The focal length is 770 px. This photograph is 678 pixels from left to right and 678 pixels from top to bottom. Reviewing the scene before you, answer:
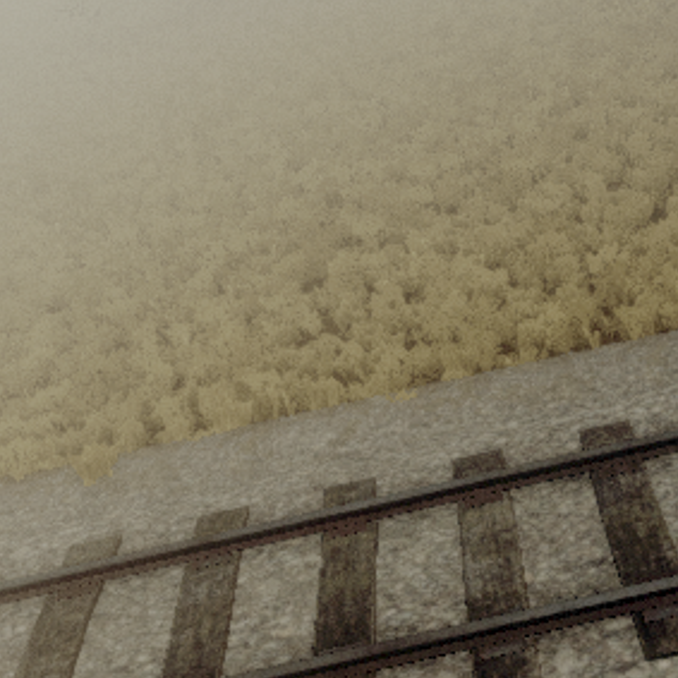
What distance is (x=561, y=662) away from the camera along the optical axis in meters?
6.35

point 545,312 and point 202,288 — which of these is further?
point 202,288

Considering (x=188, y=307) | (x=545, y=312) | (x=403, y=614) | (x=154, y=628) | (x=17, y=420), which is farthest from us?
(x=188, y=307)

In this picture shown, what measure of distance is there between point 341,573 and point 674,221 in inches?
277

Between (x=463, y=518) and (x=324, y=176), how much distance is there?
959 cm

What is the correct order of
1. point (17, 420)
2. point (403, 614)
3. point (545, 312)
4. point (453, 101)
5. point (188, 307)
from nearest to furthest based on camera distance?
point (403, 614), point (545, 312), point (17, 420), point (188, 307), point (453, 101)

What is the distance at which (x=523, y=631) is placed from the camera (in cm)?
658

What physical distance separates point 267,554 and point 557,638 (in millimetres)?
3072

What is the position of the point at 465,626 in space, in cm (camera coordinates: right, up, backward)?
(112, -237, -664)

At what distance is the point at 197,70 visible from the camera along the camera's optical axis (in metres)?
23.0

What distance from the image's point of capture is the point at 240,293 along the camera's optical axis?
539 inches

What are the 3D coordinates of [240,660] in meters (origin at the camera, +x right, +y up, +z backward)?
(-0.77, -2.78, -7.47)

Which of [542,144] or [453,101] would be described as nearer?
[542,144]

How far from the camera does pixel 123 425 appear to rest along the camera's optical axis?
35.5ft

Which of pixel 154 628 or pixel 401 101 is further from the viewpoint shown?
pixel 401 101

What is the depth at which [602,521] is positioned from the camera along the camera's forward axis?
7111 mm

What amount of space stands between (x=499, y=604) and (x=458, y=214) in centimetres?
808

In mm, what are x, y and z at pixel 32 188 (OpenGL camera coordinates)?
(-6969, 3698, -19564)

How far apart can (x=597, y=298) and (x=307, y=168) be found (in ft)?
25.1

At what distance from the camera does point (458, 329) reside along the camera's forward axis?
11.2 meters

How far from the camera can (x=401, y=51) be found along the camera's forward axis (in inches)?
823

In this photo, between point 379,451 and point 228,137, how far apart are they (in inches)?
482

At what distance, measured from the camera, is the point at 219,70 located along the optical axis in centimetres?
2344
